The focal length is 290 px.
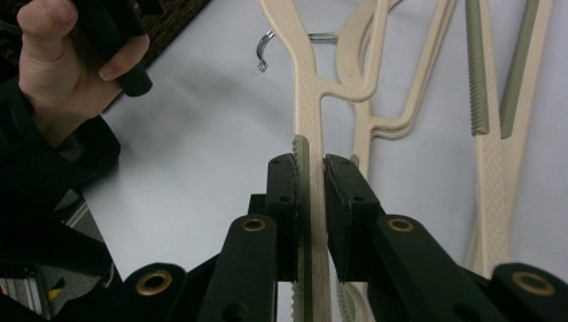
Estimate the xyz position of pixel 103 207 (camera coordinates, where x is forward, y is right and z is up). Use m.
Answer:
(0.276, -0.171, -0.043)

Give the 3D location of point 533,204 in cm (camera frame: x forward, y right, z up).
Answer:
(14.4, 12.6, -2.1)

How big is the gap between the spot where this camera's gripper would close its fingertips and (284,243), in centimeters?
3.9

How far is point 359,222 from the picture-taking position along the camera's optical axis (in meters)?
0.072

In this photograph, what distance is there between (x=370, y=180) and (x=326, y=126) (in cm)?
5.3

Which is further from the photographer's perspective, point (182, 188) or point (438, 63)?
point (182, 188)

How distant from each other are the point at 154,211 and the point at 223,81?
0.134m

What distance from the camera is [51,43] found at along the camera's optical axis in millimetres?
176

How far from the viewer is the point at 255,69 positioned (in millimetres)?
267

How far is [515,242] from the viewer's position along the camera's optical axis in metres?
0.138

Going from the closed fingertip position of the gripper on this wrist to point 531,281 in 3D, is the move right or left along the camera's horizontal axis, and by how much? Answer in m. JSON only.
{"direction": "right", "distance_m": 0.038}

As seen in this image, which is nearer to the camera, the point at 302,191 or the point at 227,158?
the point at 302,191

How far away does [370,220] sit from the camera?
0.237 ft

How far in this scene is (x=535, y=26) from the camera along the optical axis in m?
0.175

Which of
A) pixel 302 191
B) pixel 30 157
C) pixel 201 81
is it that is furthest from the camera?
pixel 201 81

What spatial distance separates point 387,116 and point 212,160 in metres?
0.141

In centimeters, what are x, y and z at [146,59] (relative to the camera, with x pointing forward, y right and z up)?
(33.7, -15.9, 11.9)

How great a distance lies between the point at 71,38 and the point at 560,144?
309 millimetres

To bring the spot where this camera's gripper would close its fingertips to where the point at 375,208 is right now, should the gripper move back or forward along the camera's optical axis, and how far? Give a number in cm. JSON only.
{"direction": "back", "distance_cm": 4.0}

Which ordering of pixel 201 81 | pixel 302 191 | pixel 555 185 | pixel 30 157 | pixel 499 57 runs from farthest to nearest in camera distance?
pixel 201 81, pixel 30 157, pixel 499 57, pixel 555 185, pixel 302 191

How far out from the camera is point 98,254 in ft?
1.651

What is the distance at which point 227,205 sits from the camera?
0.219m

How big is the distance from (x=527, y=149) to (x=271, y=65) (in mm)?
194

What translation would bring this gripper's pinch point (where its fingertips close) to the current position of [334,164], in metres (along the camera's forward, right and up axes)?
(-0.021, 0.007, 0.007)

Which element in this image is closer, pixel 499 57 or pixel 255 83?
pixel 499 57

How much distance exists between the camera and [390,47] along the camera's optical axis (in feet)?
0.710

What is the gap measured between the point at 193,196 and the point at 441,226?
0.582ft
